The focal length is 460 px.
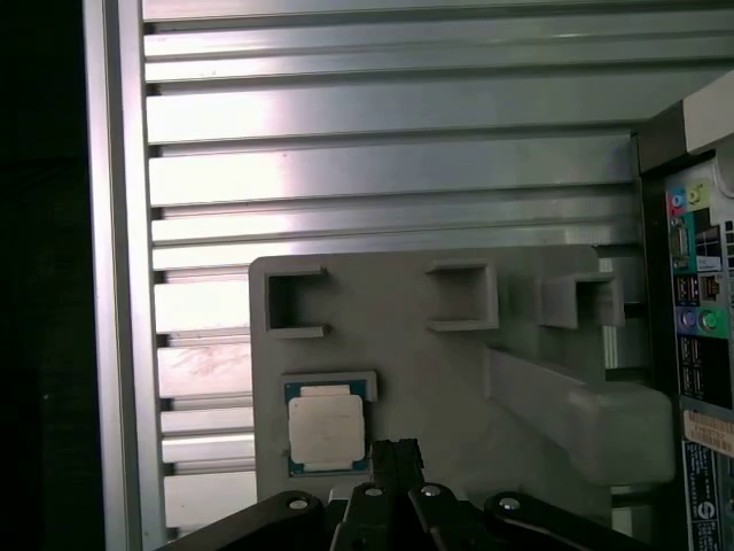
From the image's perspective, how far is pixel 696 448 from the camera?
268mm

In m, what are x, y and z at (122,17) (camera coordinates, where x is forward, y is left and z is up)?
(0.287, 0.155, 0.168)

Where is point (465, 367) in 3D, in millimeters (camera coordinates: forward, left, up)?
(279, -61, -53)

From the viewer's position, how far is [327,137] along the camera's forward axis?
28.7cm

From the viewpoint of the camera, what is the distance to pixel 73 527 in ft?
3.558

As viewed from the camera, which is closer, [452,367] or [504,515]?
[504,515]

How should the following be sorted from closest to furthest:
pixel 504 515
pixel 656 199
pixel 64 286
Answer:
pixel 504 515
pixel 656 199
pixel 64 286

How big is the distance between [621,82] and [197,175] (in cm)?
27.8

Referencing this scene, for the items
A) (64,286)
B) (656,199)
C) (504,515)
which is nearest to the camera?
(504,515)

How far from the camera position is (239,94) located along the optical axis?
287 mm

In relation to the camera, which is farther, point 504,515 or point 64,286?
point 64,286

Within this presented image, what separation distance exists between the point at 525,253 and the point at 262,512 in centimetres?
22.8

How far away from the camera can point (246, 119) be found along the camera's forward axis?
0.940 feet

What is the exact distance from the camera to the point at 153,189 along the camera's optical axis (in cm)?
28.5

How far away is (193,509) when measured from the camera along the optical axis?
280 mm

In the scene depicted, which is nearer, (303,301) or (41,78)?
(303,301)

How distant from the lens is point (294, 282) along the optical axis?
28.0 centimetres

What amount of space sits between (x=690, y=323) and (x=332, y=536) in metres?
0.250

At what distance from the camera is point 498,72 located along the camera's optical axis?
0.290 meters

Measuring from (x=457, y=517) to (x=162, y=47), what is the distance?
31.3cm

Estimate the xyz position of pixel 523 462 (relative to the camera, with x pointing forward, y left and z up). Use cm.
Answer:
(27.9, -9.7, -11.1)

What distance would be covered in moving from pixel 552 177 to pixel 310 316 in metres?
0.177

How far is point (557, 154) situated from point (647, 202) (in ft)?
0.199
